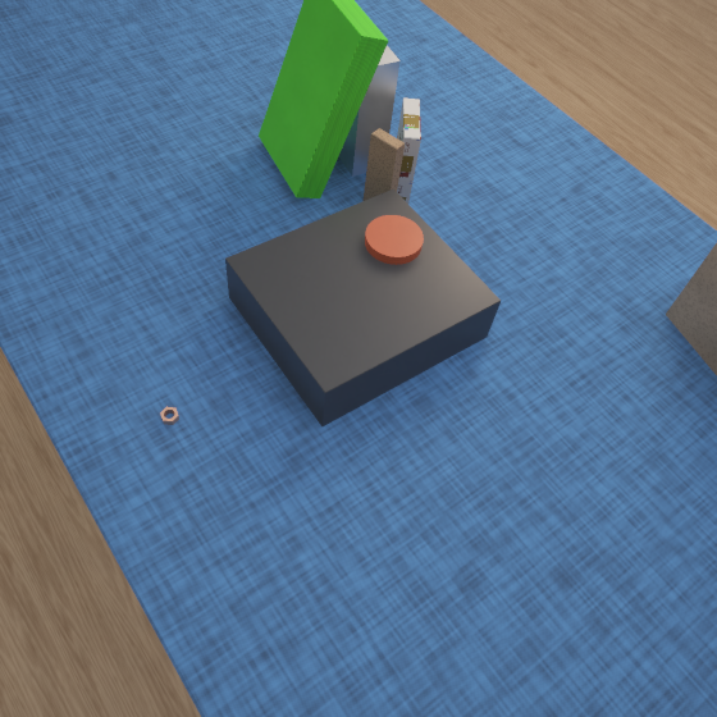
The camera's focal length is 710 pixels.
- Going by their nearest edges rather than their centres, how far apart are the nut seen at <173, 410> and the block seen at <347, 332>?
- Approx. 9.4 cm.
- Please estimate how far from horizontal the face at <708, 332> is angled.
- Approx. 90°.
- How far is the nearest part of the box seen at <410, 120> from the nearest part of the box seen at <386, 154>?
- Approx. 0.7 cm.
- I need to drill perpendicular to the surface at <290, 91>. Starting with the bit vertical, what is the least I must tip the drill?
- Approx. 70°.
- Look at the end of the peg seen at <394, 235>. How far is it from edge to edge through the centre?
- Approx. 5.2 cm.
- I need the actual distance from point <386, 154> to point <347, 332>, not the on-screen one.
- Approx. 20.1 cm.
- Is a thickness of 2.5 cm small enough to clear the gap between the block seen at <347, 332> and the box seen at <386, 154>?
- No.
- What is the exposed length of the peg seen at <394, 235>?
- Approx. 1.0 cm.
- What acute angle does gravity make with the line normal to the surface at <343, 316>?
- Approx. 0°.
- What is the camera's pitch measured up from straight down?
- Approx. 35°.
